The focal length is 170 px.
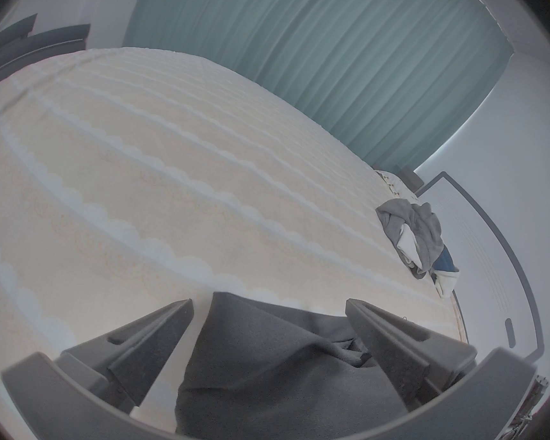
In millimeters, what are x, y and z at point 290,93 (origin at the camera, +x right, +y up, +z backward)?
(133, 1037, -1161)

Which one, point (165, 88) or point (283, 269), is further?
point (165, 88)

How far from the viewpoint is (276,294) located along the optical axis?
0.13 metres

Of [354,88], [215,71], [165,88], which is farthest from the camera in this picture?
[354,88]

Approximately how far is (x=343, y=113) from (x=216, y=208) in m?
1.50

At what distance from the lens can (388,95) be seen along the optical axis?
1.00 m

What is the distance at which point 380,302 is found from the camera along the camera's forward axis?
0.20 metres

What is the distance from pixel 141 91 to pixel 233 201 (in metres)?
0.28

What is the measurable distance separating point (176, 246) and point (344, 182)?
0.43 metres

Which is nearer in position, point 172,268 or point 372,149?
point 172,268

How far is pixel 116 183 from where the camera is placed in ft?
0.33

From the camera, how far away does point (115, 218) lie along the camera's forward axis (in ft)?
0.29

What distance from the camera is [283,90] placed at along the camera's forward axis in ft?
3.79

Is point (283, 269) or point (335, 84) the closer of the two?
point (283, 269)

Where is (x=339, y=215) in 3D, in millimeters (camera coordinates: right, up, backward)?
(112, 8, -279)

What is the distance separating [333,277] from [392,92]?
5.328 feet

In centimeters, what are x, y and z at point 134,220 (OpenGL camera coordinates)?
(-10.1, 0.0, -9.6)

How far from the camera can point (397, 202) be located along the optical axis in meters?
0.43

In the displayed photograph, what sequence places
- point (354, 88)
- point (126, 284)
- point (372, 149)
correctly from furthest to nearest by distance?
point (372, 149), point (354, 88), point (126, 284)

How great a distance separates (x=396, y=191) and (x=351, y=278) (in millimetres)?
1078

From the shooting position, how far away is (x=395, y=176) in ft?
3.49

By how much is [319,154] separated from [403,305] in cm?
42.2

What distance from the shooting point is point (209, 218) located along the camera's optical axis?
0.14 meters
